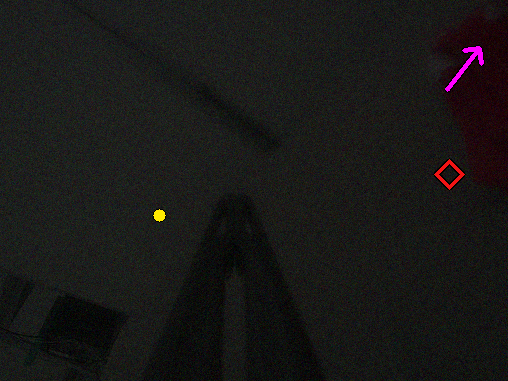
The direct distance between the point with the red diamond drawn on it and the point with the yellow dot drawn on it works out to 0.780 metres.
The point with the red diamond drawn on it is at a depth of 0.172 metres.
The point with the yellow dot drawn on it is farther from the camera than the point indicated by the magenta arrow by 0.675 metres.
